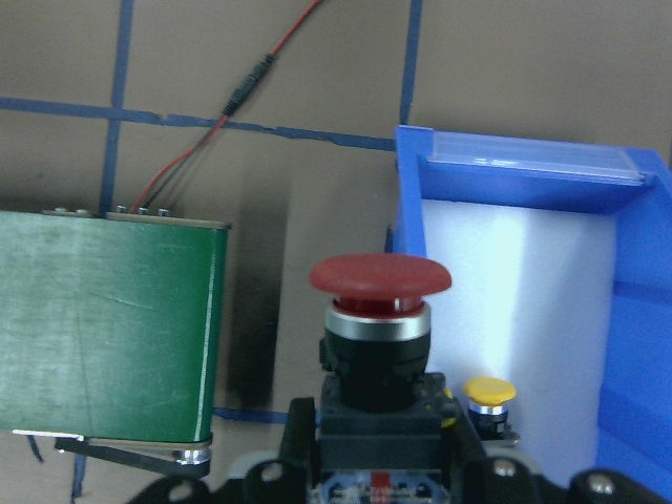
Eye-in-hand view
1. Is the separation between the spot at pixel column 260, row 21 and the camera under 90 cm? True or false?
true
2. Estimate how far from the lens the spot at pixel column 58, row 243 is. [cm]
33 cm
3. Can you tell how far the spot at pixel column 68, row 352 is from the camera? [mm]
337 mm
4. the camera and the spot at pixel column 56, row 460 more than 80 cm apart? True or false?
false
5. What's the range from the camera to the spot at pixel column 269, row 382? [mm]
412 mm
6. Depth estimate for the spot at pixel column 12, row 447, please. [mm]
408 mm
